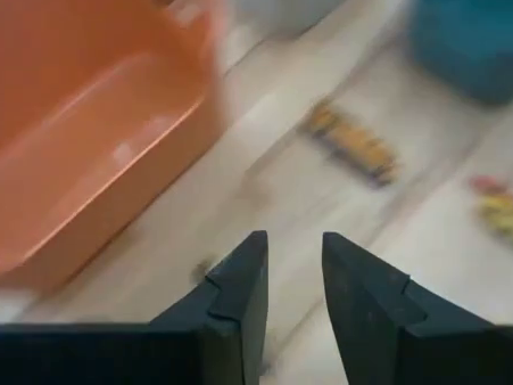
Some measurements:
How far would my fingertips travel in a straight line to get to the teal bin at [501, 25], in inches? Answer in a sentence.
It measures 15.3in.

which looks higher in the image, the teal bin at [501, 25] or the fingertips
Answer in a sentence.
In the image, the teal bin at [501, 25] appears higher than the fingertips.

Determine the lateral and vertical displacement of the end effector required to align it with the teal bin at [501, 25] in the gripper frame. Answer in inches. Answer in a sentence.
It's 9.0in to the right and 3.1in up in the gripper's frame.

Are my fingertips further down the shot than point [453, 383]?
No.

